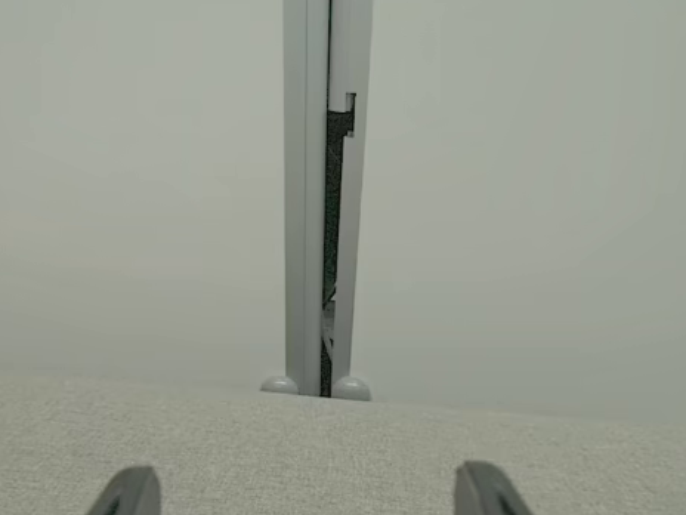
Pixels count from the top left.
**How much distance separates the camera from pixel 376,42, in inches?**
25.1 in

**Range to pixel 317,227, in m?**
0.682 m

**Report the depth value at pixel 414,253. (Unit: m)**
0.680 m

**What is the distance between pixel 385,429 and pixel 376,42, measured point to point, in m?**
0.358 m

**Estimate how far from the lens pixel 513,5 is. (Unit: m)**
0.619 m

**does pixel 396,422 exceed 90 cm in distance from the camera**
nope

